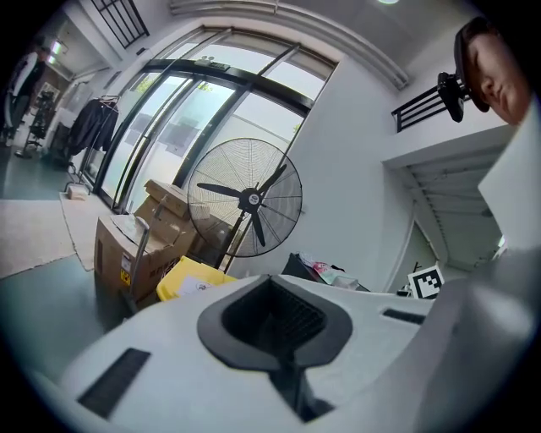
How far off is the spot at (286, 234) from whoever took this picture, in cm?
94.6 cm

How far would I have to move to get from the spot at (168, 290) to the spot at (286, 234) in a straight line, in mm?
786 mm

